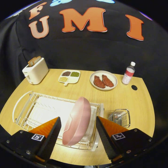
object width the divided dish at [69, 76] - 15 centimetres
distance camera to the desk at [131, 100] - 36 centimetres
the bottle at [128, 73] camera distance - 39 centimetres
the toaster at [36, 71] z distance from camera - 47 centimetres
